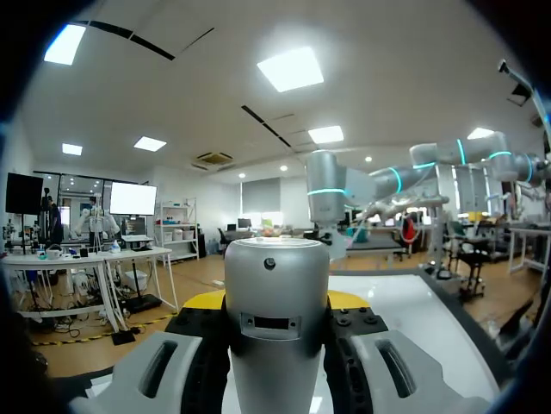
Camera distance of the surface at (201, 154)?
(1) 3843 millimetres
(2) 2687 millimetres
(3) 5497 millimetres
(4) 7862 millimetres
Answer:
(1)
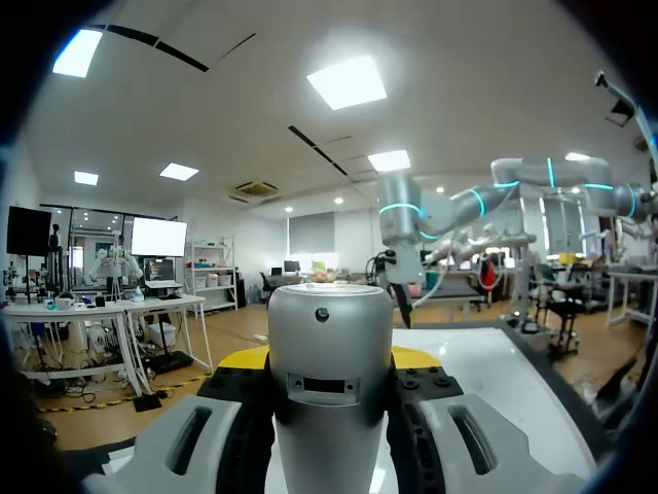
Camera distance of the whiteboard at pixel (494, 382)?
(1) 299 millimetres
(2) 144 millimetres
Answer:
(1)
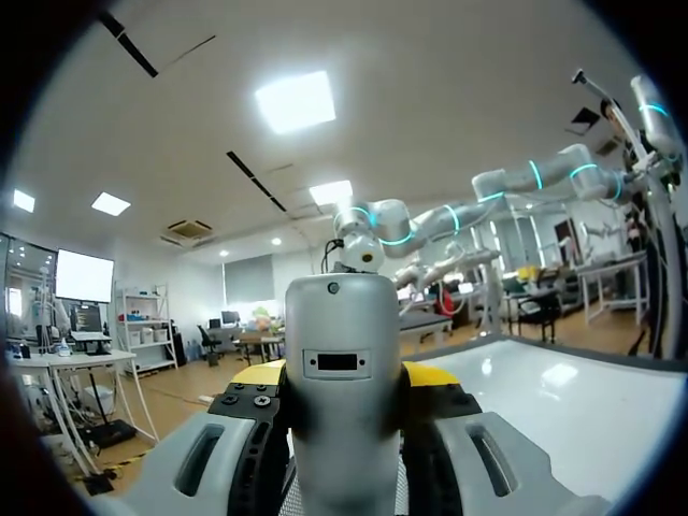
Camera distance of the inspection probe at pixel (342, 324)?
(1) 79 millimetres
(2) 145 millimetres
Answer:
(1)
